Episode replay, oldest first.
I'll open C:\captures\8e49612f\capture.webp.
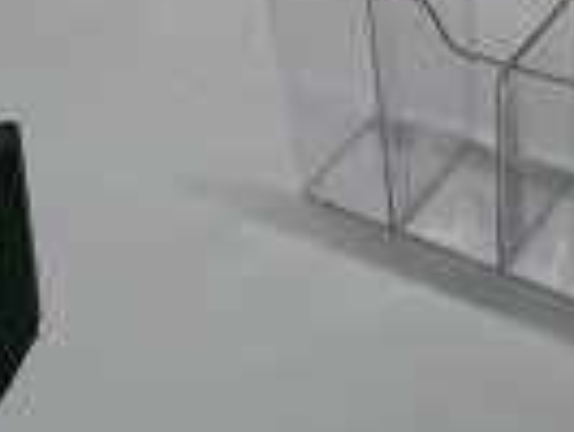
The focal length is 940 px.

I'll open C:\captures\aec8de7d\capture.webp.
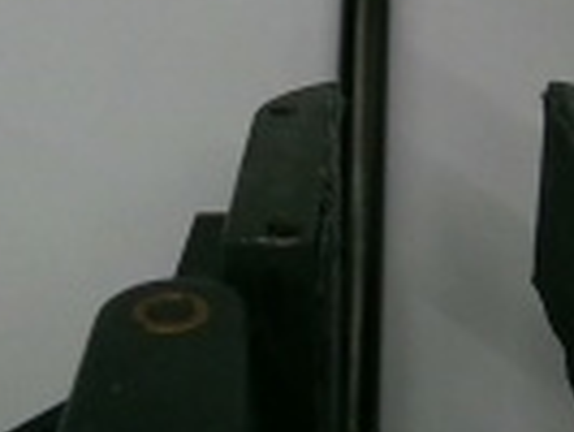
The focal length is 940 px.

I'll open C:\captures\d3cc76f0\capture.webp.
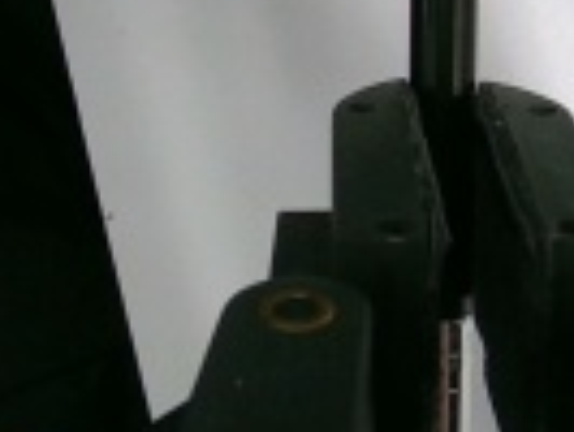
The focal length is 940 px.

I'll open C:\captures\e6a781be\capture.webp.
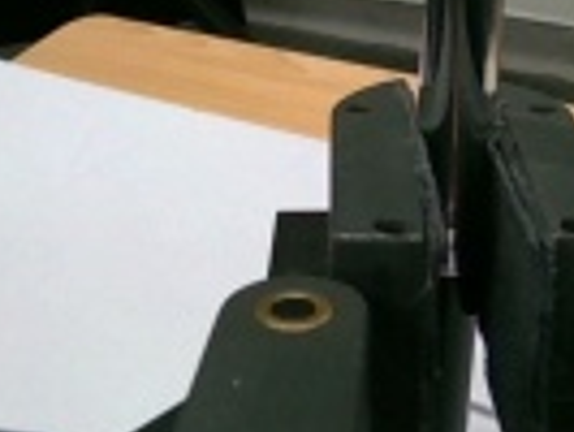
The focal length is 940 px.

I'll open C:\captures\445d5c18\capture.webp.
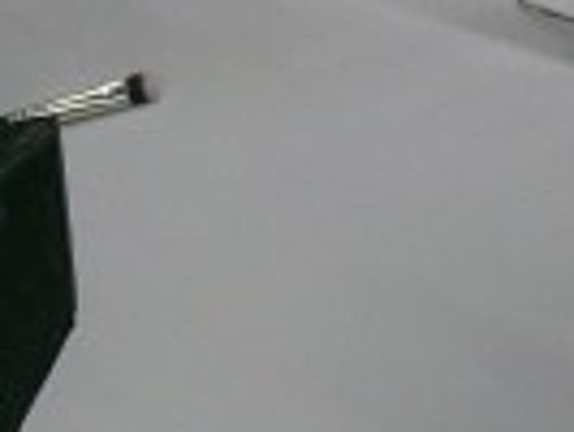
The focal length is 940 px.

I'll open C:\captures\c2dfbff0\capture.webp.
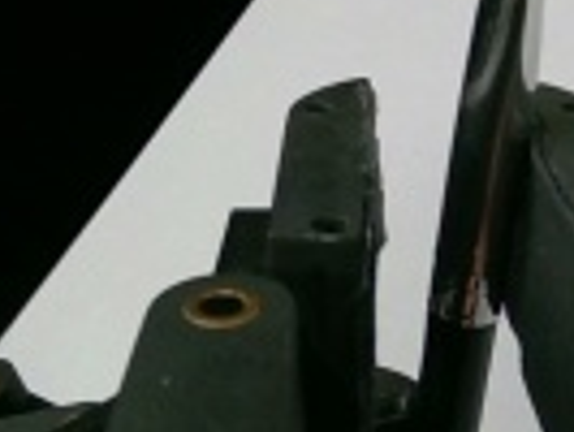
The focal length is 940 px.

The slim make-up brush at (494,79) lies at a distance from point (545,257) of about 0.7 inches.
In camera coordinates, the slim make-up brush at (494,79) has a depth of 3.0 inches.
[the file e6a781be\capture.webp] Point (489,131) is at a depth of 3.8 inches.
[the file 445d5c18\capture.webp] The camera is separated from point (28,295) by 3.4 inches.
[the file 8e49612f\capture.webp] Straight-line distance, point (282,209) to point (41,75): 6.3 inches.
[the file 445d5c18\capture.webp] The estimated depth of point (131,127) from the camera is 12.0 inches.
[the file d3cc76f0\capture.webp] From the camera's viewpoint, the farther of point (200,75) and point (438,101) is point (200,75).
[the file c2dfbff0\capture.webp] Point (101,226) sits 20.4 inches from the camera.
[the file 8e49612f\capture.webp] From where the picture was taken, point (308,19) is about 11.2 inches away.
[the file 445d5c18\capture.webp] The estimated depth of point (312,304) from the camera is 9.6 inches.
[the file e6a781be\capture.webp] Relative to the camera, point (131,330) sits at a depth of 15.9 inches.
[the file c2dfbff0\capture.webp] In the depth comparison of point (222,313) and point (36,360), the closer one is point (222,313).
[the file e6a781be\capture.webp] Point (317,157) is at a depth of 18.4 inches.
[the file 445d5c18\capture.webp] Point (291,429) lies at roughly 8.8 inches from the camera.
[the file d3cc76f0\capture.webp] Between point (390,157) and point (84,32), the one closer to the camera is point (390,157).
